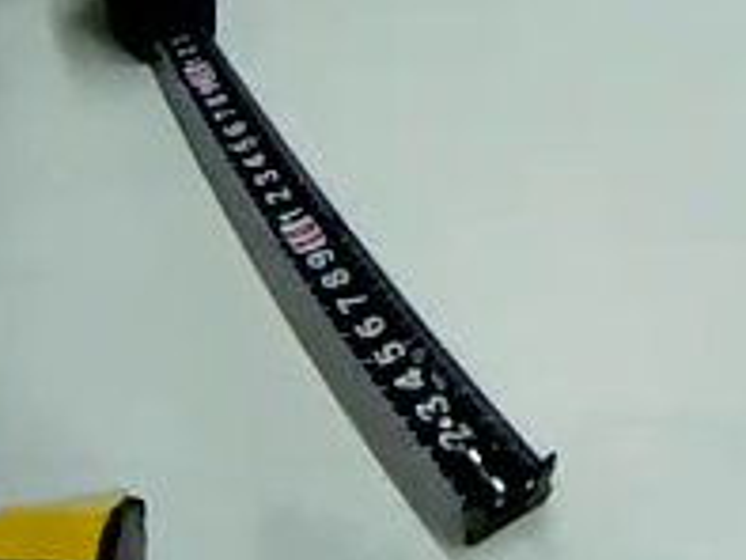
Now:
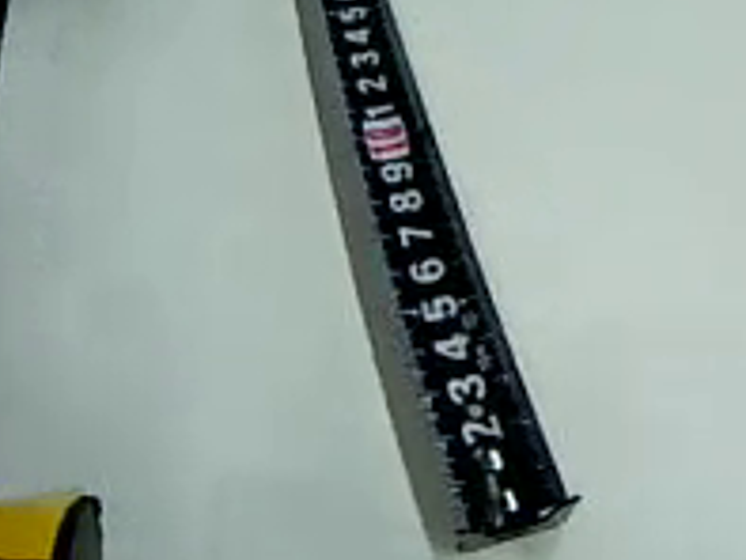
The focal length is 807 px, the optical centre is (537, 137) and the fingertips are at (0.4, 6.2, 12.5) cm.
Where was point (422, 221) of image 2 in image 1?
[354, 290]
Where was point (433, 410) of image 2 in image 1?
[410, 430]
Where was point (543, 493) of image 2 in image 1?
[523, 468]
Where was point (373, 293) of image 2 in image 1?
[328, 356]
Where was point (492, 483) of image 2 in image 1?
[480, 474]
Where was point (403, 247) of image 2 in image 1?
[344, 314]
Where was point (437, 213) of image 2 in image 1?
[365, 281]
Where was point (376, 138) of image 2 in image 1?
[295, 236]
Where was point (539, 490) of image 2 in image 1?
[519, 466]
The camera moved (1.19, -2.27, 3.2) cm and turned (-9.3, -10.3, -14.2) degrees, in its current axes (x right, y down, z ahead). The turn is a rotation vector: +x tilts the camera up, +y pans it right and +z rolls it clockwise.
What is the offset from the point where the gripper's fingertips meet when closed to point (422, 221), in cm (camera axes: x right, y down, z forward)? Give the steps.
Same point in image 1: (354, 290)
Lens distortion: small
Without the rotation = (354, 290) rotated by (9.3, 10.3, 14.2) degrees = (488, 126)
Parallax in y = 126 - 221 = -95 px
Pixels from centre = 126 - 137 = -11 px
Depth = (focal length × move down - pixels from centre × move ahead) / parallax = (807 × (-2.27) - (-11) × 3.2) / (-95) = (-1831.89 - (-35.2)) / (-95) = -1796.69 / (-95) = 18.9 cm
Right of the camera = (x - centre x) × depth / focal length = (422 - 537) × 18.9 / 807 = -2.7 cm
Down from the camera = (y - centre y) × depth / focal length = (221 - 137) × 18.9 / 807 = 2.0 cm
Offset = (right, down, depth) - fingertips = (-2.7, 2.0, 18.9) - (0.4, 6.2, 12.5) = (-3.1, -4.2, 6.4) cm
If I closed now, would that point be between the fingertips? no
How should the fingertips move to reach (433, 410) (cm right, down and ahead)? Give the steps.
Same point in image 1: (410, 430)
Lens distortion: large, but it has little effect on this depth
Without the rotation = (410, 430) rotated by (9.3, 10.3, 14.2) degrees = (509, 266)
Parallax in y = 266 - 410 = -144 px
Pixels from centre = 266 - 137 = 129 px
Depth = (focal length × move down - pixels from centre × move ahead) / parallax = (807 × (-2.27) - 129 × 3.2) / (-144) = (-1831.89 - 412.8) / (-144) = -2244.69 / (-144) = 15.6 cm
Right of the camera ≈ -2.1 cm
Down from the camera ≈ 5.5 cm
Offset = (right, down, depth) - fingertips = (-2.1, 5.5, 15.6) - (0.4, 6.2, 12.5) = (-2.5, -0.7, 3.1) cm
If I closed now, would that point be between the fingertips? no
